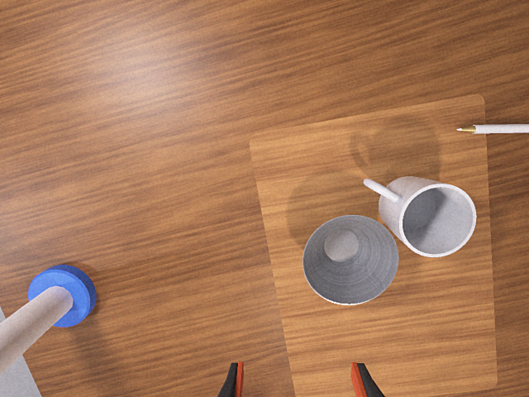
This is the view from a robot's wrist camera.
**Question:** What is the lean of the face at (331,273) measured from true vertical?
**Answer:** 33 deg

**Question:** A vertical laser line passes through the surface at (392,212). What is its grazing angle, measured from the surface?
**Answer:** 2 deg

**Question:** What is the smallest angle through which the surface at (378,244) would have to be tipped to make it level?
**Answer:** 58 deg

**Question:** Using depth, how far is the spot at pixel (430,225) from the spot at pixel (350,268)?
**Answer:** 4.7 inches

